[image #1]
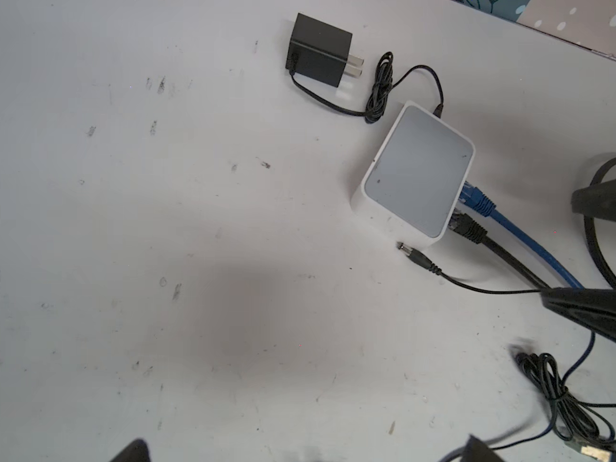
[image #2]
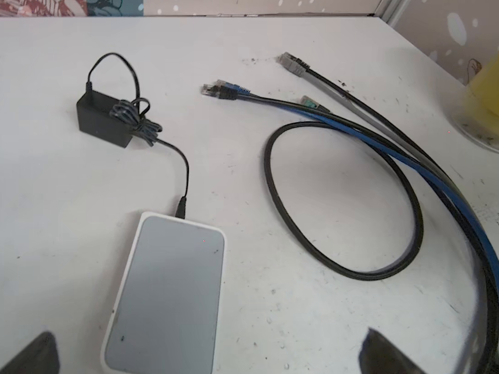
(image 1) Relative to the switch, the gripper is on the left.
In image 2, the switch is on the left.
